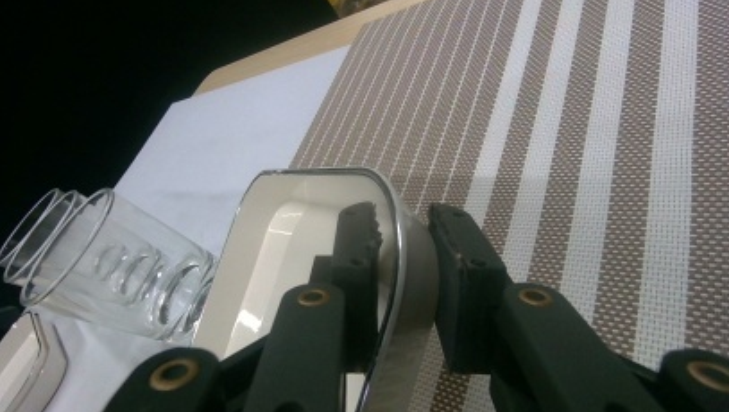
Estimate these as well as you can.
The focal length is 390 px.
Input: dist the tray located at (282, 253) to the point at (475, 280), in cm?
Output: 13.2 cm
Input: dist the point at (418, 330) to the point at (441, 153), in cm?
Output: 13.2 cm
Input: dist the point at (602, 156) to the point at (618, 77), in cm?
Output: 4.1 cm
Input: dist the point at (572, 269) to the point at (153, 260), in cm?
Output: 21.1 cm
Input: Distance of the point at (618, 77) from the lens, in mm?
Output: 164 mm
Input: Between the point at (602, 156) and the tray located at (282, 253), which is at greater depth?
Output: The tray located at (282, 253)
